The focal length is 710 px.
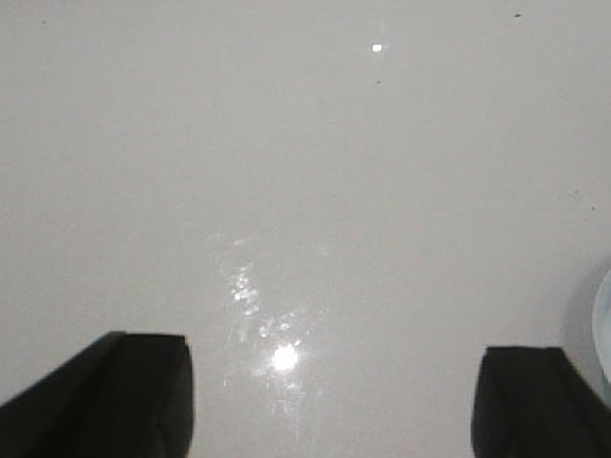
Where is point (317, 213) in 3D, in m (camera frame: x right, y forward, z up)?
(0.009, 0.568, 0.013)

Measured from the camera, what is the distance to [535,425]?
9.1 centimetres

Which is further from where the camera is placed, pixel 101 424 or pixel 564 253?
pixel 564 253

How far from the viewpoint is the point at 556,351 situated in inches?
4.29

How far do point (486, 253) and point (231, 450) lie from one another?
0.229m

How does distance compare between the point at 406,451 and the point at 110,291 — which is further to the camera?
the point at 110,291

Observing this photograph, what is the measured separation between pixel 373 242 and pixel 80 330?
22.5 centimetres

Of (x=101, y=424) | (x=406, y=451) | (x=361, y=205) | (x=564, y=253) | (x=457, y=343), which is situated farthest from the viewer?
(x=361, y=205)

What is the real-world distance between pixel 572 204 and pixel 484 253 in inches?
3.35

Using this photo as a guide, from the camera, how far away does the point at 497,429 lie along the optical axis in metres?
0.098

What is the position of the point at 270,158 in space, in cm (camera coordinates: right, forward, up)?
(-3.0, 61.2, 6.1)

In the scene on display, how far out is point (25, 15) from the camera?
0.787 metres

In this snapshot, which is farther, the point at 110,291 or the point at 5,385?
the point at 110,291

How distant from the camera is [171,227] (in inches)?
22.68

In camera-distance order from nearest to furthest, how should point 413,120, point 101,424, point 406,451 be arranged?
point 101,424
point 406,451
point 413,120

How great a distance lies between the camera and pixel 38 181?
2.056 feet

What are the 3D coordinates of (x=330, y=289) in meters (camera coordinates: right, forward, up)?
(0.018, 0.520, -0.045)

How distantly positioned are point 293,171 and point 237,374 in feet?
0.624

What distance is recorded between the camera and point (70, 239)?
58.1 cm

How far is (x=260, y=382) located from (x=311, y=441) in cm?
5.5

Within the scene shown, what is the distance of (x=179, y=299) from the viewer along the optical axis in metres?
0.531

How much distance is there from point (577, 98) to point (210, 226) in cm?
33.8

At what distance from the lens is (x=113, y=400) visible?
9.8 cm
